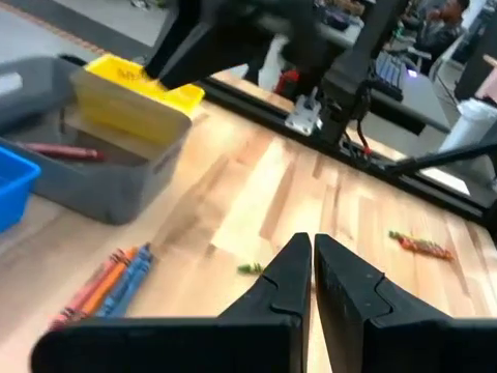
**How far sideways must you move the gripper to be aligned with the blue crayon at (142, 257)?
A. 14.4 cm left
B. 14.4 cm right**
A

**In the end effector's frame, where vertically is the blue crayon at (142, 257) compared with the gripper's line of pointing?
A. 11.3 cm up
B. 11.3 cm down**
B

**Along the approach direction, how far is the blue crayon at (142, 257) past the fingertips?
A. 17.9 cm
B. 77.2 cm
C. 37.2 cm**
A

